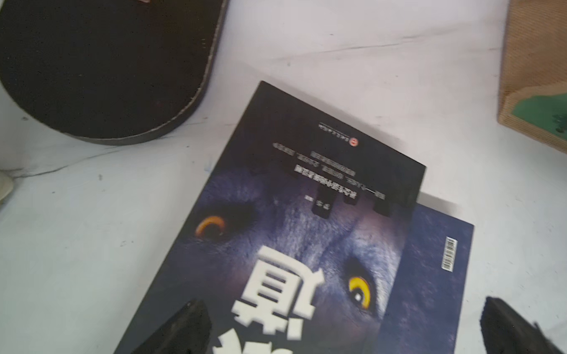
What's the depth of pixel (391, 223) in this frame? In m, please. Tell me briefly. The depth of pixel (391, 223) is 0.199 meters.
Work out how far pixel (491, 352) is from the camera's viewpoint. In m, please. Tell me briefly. Pixel (491, 352) lies at roughly 0.079 meters from the camera.
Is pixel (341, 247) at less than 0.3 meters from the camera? Yes.
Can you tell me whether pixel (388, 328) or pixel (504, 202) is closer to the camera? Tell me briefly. Of pixel (388, 328) and pixel (504, 202), the one in front from the camera's view is pixel (388, 328).
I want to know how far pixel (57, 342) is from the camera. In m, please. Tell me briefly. Measured from the camera, pixel (57, 342) is 0.207 meters away.
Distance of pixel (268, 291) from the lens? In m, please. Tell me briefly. Pixel (268, 291) has a depth from the camera of 0.191 meters.
